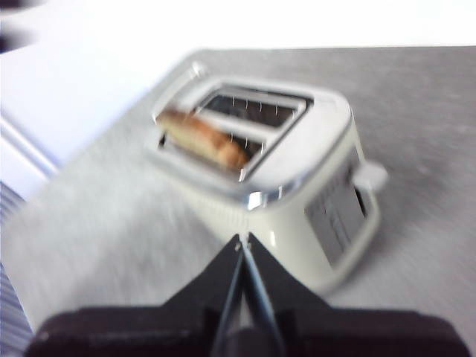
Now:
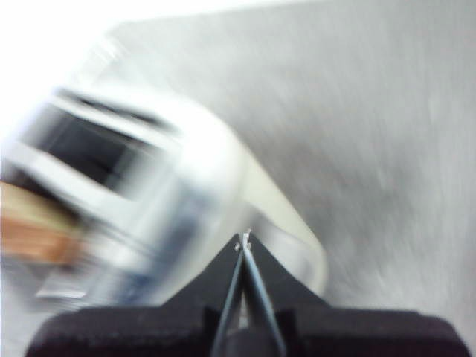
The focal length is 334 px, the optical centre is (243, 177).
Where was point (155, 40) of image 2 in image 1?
[233, 65]
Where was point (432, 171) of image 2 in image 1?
[458, 164]
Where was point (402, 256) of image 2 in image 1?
[433, 215]
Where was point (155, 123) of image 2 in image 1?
[298, 96]
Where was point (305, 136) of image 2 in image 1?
[362, 138]
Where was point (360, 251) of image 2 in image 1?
[402, 211]
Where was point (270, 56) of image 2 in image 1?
[335, 83]
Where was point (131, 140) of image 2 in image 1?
[275, 107]
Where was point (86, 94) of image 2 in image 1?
[239, 81]
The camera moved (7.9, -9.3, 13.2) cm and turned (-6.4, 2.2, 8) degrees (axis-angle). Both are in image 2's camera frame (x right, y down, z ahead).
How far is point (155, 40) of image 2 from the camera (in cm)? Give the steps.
Match in image 1: (233, 65)
Lens distortion: small
Corrected for the turn = (233, 65) rotated by (6.4, -2.2, -8) degrees = (200, 25)
Shift in x = 200 − 155 = 45 px
Pixels from centre = 200 − 243 = -43 px
Depth = (focal length × move right − pixels from centre × move ahead) ÷ shift = (334 × 7.9 − (-43) × 13.2) ÷ 45 = (2638.6 − (-567.6)) ÷ 45 = 3206.2 ÷ 45 = 71.2 cm
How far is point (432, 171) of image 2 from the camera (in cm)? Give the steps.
Match in image 1: (458, 164)
Lens distortion: small
Corrected for the turn = (458, 164) rotated by (6.4, -2.2, -8) degrees = (437, 98)
Shift in y = 98 − 171 = -73 px
Pixels from centre = 98 − 177 = -79 px
Depth = (focal length × move down − pixels from centre × move ahead) ÷ shift = (334 × (-9.3) − (-79) × 13.2) ÷ (-73) = (-3106.2 − (-1042.8)) ÷ (-73) = -2063.4 ÷ (-73) = 28.3 cm
